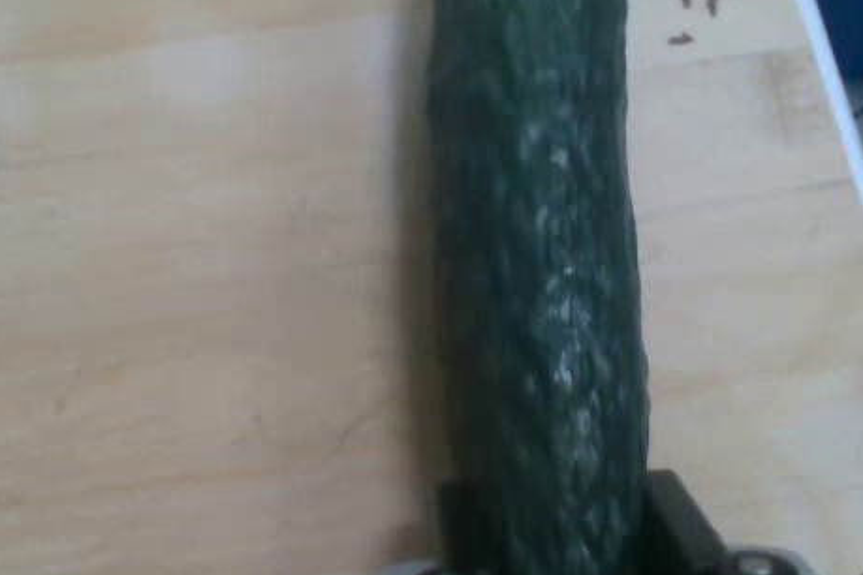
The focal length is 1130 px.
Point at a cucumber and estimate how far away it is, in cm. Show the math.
Pixel: (540, 318)
Edge pixels: (441, 318), (640, 306)
Span in pixels = √((640 − 441)² + (318 − 306)²) = 199 px
Real span ≈ 3.2 cm
Distance = focal length × real span / span in pixels = 1130 × 3.2 / 199 = 18.2 cm
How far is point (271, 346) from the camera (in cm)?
22.9
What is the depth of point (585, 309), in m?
0.18
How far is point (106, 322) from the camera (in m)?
0.23
